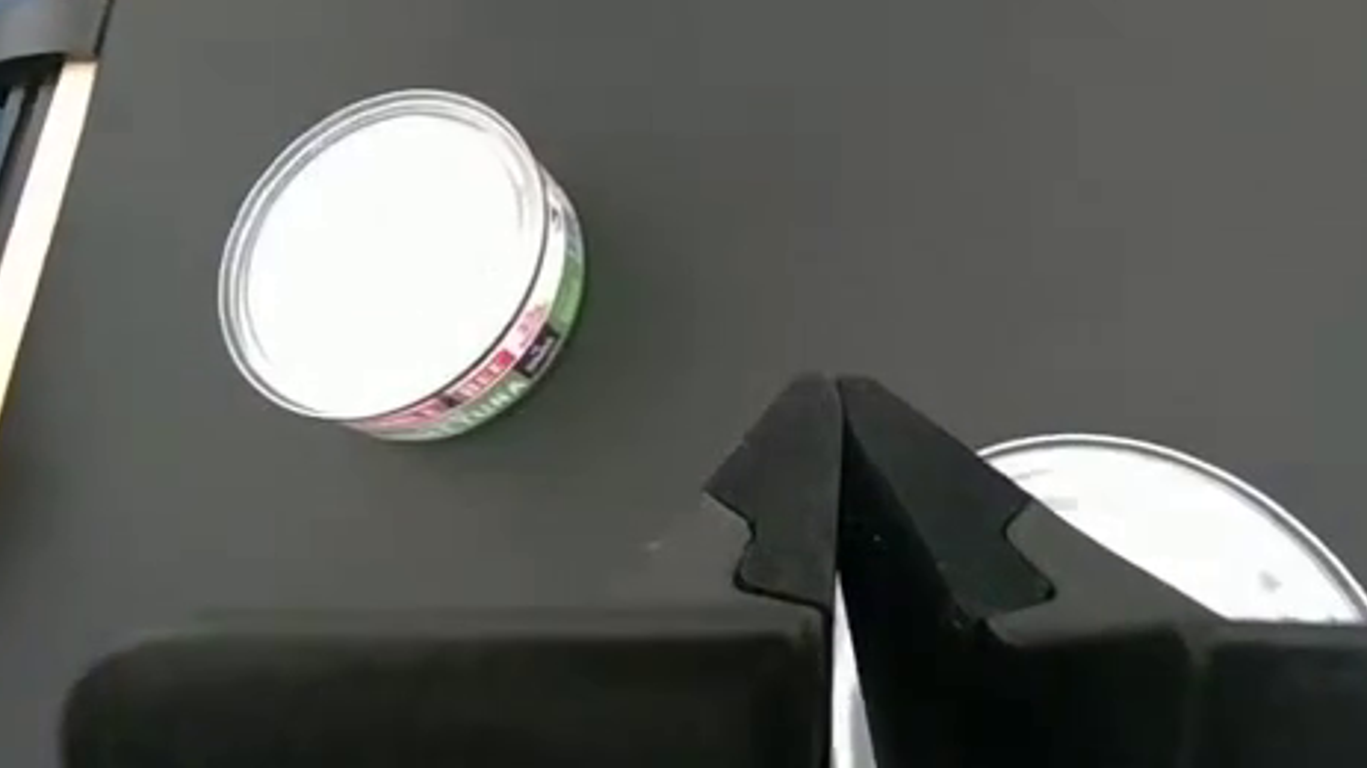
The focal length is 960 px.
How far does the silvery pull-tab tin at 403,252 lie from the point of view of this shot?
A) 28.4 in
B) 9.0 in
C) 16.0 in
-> B)
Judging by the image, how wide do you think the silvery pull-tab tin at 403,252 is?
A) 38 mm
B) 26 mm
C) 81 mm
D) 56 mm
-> C)
